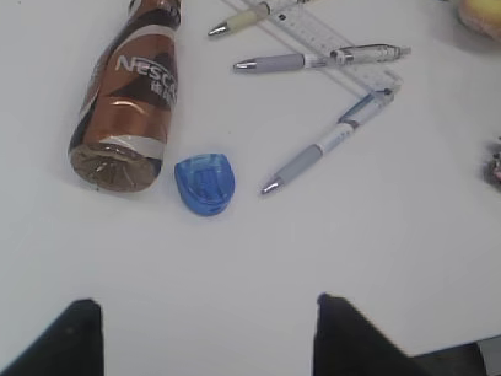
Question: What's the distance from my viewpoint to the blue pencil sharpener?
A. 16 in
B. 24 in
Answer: A

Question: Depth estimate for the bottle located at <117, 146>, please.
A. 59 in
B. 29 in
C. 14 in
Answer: C

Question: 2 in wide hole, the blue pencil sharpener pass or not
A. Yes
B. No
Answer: A

